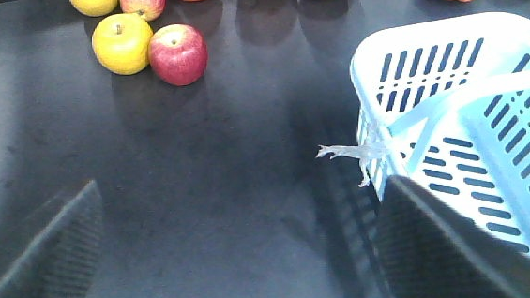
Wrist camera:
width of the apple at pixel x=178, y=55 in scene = 8cm.
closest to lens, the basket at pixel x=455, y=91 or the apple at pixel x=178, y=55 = The basket.
